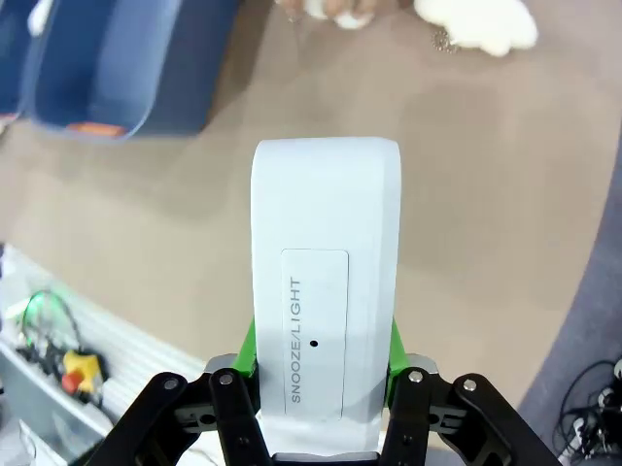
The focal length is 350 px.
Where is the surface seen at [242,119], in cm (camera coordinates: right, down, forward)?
(-6.4, -11.2, 31.1)

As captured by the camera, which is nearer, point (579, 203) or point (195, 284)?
point (579, 203)

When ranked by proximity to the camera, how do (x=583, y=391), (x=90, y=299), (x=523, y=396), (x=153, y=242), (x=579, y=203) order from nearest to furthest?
(x=579, y=203)
(x=523, y=396)
(x=153, y=242)
(x=90, y=299)
(x=583, y=391)

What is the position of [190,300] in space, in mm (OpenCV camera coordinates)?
(-132, 66, 363)

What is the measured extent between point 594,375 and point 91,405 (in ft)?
5.658

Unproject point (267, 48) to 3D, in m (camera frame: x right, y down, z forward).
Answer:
(-0.041, -0.178, 0.292)

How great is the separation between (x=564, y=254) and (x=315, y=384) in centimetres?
26.4

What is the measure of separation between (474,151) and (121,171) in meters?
0.366

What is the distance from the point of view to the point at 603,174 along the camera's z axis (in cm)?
23.0

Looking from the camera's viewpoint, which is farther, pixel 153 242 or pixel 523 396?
pixel 153 242

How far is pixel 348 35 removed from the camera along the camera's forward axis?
271mm

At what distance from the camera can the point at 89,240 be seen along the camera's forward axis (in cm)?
39.6

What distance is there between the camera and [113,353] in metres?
0.631

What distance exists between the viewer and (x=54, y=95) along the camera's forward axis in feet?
0.969

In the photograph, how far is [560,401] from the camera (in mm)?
1070

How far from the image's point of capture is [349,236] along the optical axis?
0.104 metres

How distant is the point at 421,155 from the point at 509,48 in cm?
12.1

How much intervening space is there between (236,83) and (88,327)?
0.629 metres

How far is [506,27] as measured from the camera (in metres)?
0.207

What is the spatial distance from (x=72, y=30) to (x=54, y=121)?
110 mm

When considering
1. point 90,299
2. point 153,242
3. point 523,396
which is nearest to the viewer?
point 523,396

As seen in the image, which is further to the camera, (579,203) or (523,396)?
(523,396)

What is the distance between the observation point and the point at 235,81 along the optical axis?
306mm
